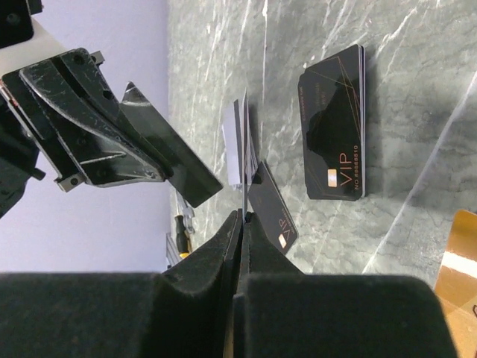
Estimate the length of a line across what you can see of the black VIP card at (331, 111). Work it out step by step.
Actual size ≈ 8.8 cm
Edges: (331, 56), (332, 199)
Size in the image = √((332 - 331)² + (199 - 56)²) = 143 px
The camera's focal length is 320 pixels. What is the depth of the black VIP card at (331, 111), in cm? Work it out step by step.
Depth = focal length · actual size / size in the image = 320 · 8.8 / 143 = 19.7 cm
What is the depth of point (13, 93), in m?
0.22
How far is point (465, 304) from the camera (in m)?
0.13
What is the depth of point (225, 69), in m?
0.40
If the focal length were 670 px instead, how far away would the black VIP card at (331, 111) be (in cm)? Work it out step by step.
Depth = focal length · actual size / size in the image = 670 · 8.8 / 143 = 41.2 cm
